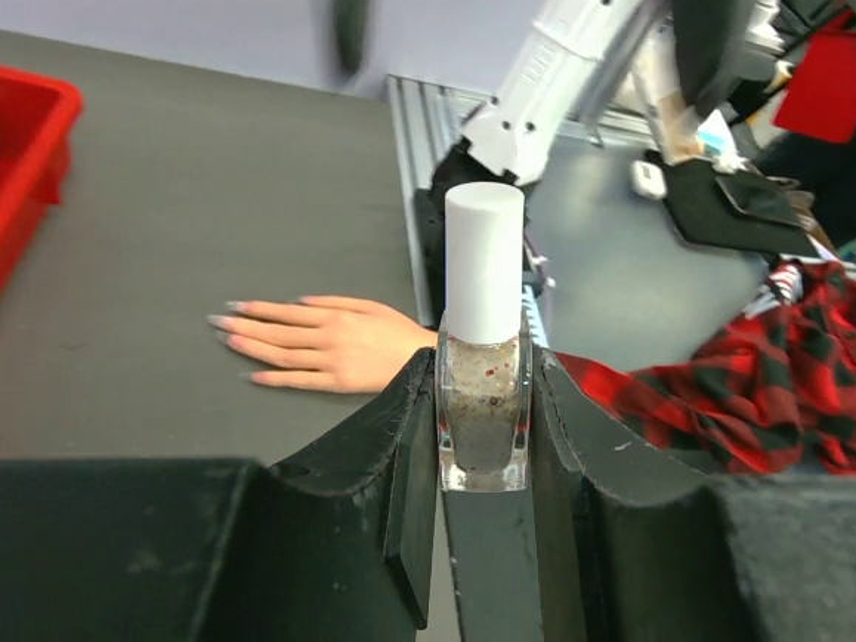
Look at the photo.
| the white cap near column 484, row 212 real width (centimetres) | 1.5 |
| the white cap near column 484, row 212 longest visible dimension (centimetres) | 3.2 |
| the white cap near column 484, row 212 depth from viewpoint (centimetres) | 10.5 |
